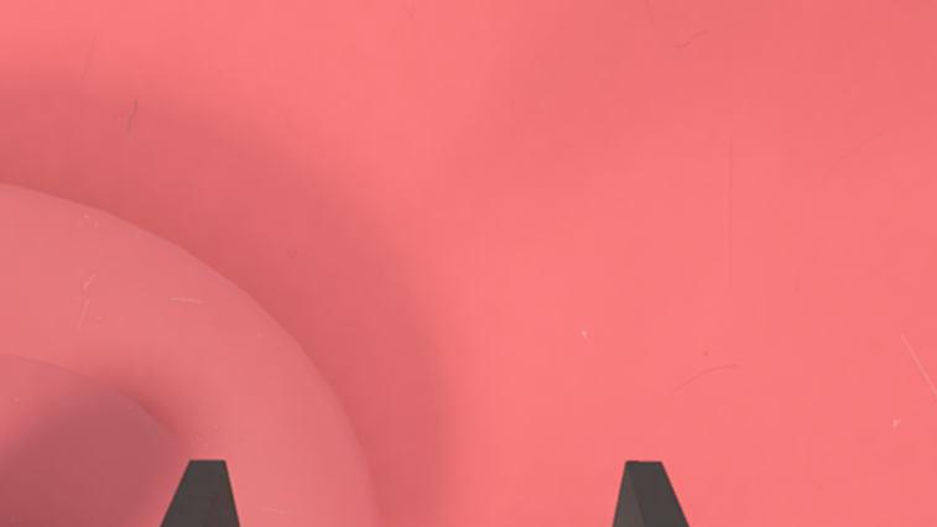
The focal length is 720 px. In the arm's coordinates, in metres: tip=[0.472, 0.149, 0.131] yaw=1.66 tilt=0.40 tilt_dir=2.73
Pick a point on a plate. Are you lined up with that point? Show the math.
Plate: pixel (110, 398)
Where the gripper would land: (383, 387)
Gap right in the picture ≈ -0.073 m
Gap up in the picture ≈ 0.004 m
Picture right, in the arm's axes = (cos(yaw), sin(yaw)) = (cos(1.66), sin(1.66)) = (-0.089, 0.996)
Picture up, in the arm's axes = (-sin(yaw), cos(yaw)) = (-0.996, -0.089)
Move = gap right × picture right + gap up × picture up = -0.073 × (-0.089, 0.996) + 0.004 × (-0.996, -0.089) = (0.003, -0.073) m
New position = tip + move = (0.472, 0.149) + (0.003, -0.073) = (0.475, 0.076) m
Distance to move = √(0.003² + (-0.073)²) = 0.073 m
Lined up (within 0.02 m)? 0.073 ≥ 0.02, so no
